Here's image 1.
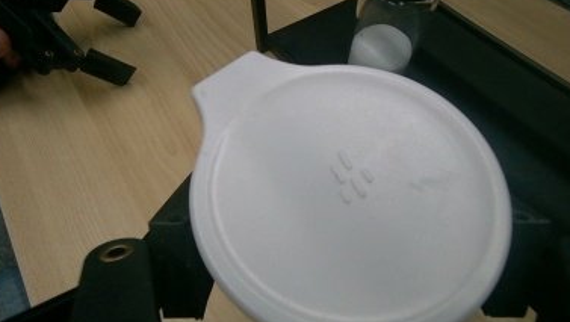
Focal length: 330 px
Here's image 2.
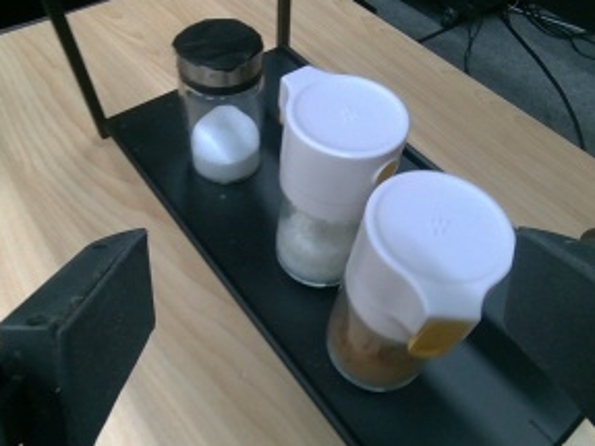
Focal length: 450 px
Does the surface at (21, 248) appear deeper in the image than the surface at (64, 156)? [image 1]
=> No.
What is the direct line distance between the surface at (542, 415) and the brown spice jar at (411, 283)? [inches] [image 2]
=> 6.7 inches or so.
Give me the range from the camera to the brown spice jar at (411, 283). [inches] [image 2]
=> I'd estimate 6.5 inches.
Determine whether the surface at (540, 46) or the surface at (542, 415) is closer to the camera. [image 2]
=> The nearer one is the surface at (542, 415).
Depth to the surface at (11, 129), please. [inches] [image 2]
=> I'd estimate 15.4 inches.
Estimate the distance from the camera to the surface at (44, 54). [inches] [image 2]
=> The depth is 17.9 inches.
